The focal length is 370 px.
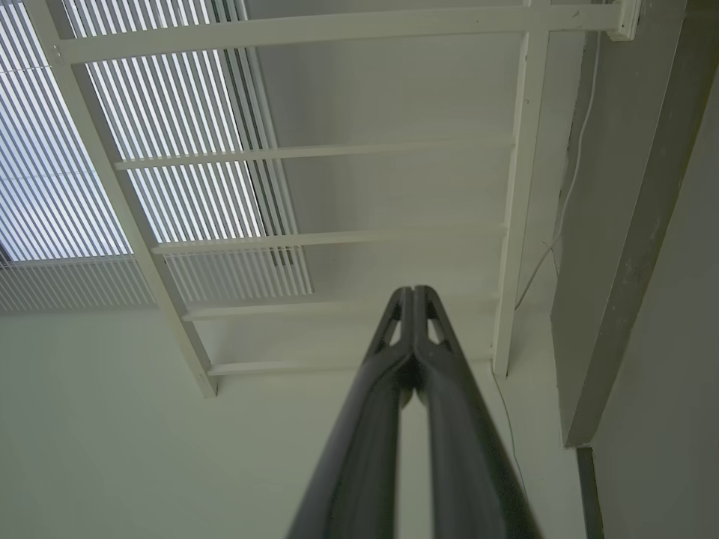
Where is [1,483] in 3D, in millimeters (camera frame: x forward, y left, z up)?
(1150, 1075, -643)

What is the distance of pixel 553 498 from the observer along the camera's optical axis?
3.060 ft

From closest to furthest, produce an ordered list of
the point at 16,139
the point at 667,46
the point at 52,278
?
the point at 667,46
the point at 16,139
the point at 52,278

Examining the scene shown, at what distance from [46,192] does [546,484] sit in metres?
1.60

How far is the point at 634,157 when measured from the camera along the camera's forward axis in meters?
0.58

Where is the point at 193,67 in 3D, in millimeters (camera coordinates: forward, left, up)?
(755, 328, 403)

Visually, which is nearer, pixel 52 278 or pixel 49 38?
pixel 49 38

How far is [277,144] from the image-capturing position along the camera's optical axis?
0.82m

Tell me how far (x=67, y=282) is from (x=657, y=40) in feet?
5.43

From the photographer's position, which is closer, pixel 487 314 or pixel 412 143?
pixel 412 143

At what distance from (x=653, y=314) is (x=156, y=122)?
109.3 centimetres

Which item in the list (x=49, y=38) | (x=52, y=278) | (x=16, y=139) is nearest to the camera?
(x=49, y=38)

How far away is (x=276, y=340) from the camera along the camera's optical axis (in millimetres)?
1162

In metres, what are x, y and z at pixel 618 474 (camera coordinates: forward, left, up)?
(0.811, -0.625, -0.499)

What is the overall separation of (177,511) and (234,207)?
2.832 ft

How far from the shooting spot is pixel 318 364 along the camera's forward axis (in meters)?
1.11

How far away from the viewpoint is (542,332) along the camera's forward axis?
3.370 feet

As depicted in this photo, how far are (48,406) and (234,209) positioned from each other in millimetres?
942

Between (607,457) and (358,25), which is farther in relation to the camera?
(607,457)

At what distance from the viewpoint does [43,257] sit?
1.23 m

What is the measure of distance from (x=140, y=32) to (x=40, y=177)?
658 millimetres

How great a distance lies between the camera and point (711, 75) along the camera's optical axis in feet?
1.53

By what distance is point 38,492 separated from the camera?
112.7 centimetres
